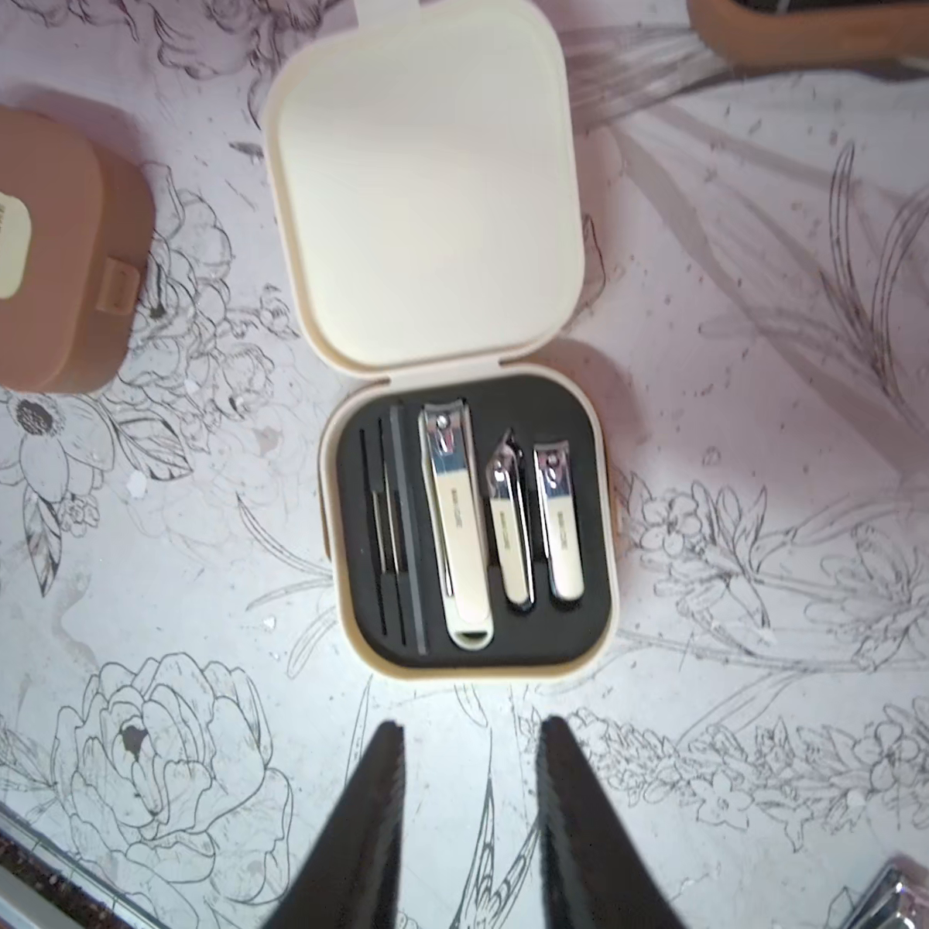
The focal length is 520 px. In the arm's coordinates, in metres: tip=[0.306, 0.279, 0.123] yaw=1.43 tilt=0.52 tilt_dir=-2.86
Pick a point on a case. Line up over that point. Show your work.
Case: pixel (417, 111)
Where the gripper would land: (534, 604)
Offset right in the image ≈ -0.041 m
Offset up in the image ≈ 0.166 m
Image right, in the arm's axes = (cos(yaw), sin(yaw)) = (cos(1.43), sin(1.43)) = (0.140, 0.990)
Image up, in the arm's axes = (-sin(yaw), cos(yaw)) = (-0.990, 0.140)
Move = offset right · image right + offset up · image up = -0.041 · (0.140, 0.990) + 0.166 · (-0.990, 0.140) = (-0.170, -0.017) m
Target = tip + move = (0.306, 0.279) + (-0.170, -0.017) = (0.136, 0.262) m
Length of the move = √((-0.170)² + (-0.017)²) = 0.171 m
Already lined up (within 0.02 m)? 0.171 ≥ 0.02, so no
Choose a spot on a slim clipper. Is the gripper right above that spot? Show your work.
Slim clipper: pixel (552, 456)
Where the gripper would land: (534, 604)
Offset right in the image ≈ 0.007 m
Offset up in the image ≈ 0.050 m
Image right, in the arm's axes = (cos(yaw), sin(yaw)) = (cos(1.43), sin(1.43)) = (0.140, 0.990)
Image up, in the arm's axes = (-sin(yaw), cos(yaw)) = (-0.990, 0.140)
Move = offset right · image right + offset up · image up = 0.007 · (0.140, 0.990) + 0.050 · (-0.990, 0.140) = (-0.049, 0.014) m
Target = tip + move = (0.306, 0.279) + (-0.049, 0.014) = (0.257, 0.293) m
Length of the move = √((-0.049)² + 0.014²) = 0.051 m
Lined up (within 0.02 m)? 0.051 ≥ 0.02, so no
